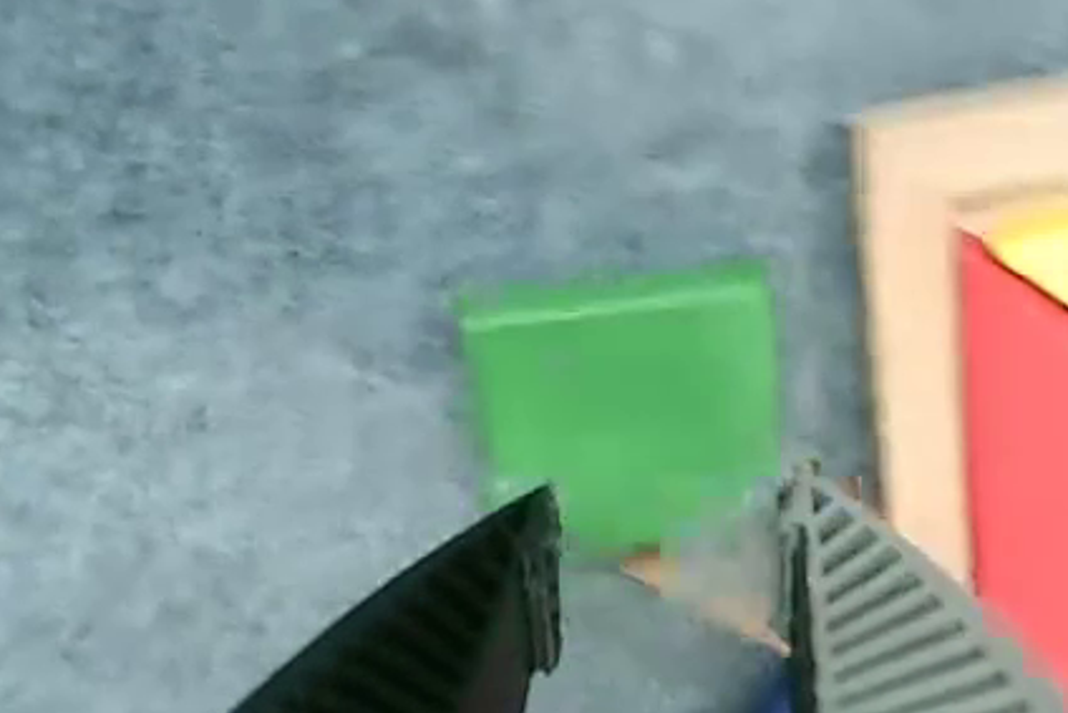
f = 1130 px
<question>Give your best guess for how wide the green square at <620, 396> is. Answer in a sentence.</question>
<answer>I'd say 3.7 cm.</answer>
